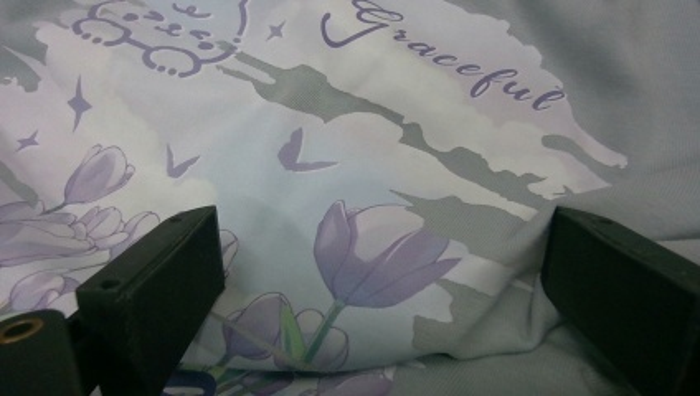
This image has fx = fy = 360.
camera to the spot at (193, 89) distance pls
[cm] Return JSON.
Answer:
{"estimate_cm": 12.0}
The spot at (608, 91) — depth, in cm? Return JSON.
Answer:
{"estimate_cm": 10.8}
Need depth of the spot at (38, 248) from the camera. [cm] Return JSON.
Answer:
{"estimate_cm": 9.4}
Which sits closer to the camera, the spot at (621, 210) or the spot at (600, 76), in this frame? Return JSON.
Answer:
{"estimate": "spot at (621, 210)"}
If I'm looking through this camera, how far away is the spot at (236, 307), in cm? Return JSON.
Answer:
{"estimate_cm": 8.8}
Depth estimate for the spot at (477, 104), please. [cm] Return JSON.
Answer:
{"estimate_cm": 10.7}
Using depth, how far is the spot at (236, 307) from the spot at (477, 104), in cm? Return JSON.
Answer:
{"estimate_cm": 8.8}
